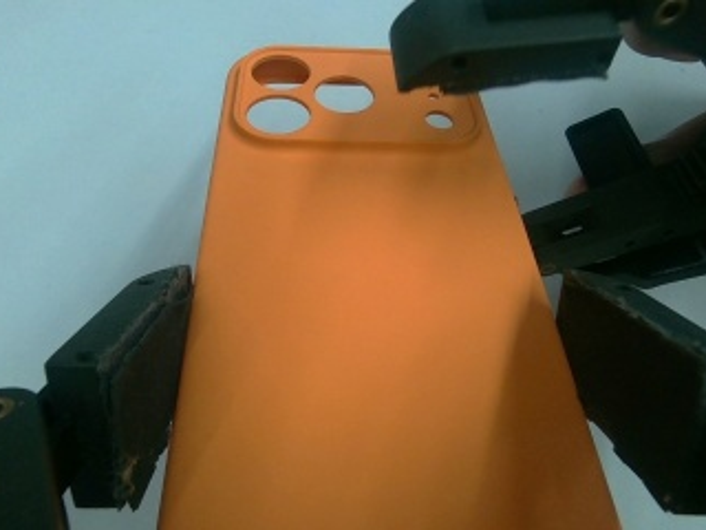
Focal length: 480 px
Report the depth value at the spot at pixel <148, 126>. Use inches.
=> 8.9 inches
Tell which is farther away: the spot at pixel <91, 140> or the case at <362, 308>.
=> The spot at pixel <91, 140>
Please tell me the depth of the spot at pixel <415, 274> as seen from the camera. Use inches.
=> 4.0 inches
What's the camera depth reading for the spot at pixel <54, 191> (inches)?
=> 7.9 inches
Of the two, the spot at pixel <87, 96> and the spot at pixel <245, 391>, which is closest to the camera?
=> The spot at pixel <245, 391>
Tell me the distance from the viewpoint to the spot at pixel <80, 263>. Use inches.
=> 7.4 inches
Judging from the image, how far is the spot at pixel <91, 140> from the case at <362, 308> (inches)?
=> 7.3 inches
